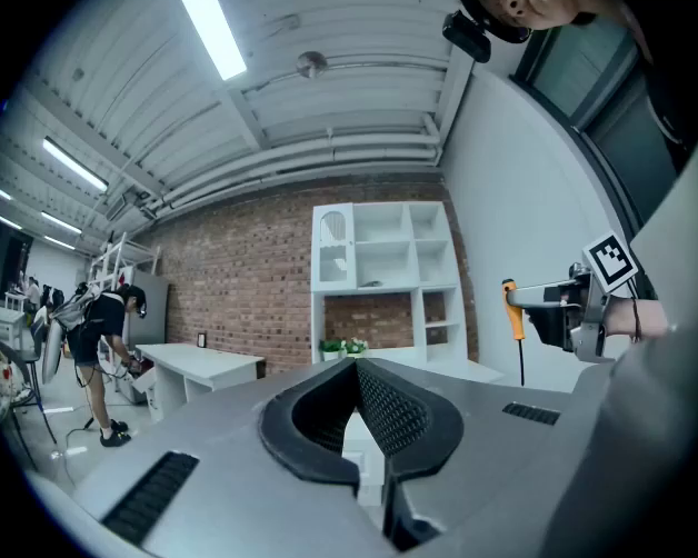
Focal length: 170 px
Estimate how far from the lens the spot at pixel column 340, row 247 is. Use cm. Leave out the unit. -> 112.4
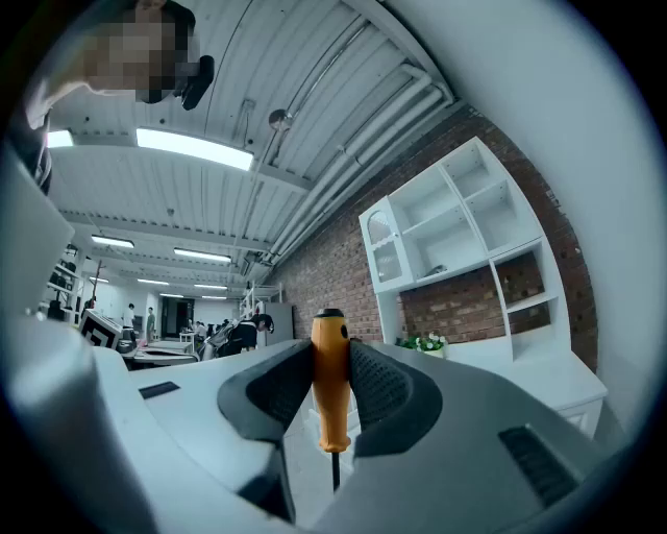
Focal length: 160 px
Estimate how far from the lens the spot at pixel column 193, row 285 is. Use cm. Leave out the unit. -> 379.4
